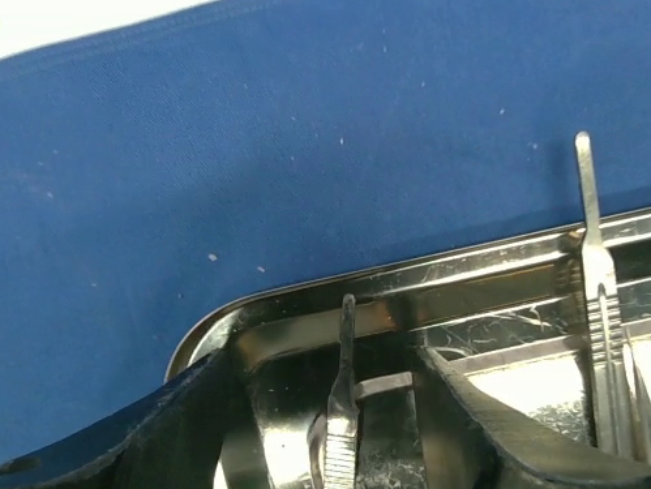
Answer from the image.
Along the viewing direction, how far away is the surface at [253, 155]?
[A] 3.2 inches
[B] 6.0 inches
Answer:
B
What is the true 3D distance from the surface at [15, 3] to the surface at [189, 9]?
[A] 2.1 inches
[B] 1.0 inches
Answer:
A
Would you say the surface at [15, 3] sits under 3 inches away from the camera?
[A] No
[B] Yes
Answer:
A
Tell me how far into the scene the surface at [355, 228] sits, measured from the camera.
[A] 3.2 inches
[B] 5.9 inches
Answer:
B
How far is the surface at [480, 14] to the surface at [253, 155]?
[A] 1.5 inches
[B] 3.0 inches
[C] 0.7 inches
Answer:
B
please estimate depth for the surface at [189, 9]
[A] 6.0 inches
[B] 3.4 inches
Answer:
A
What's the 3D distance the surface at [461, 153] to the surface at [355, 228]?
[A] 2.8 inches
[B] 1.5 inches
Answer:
B
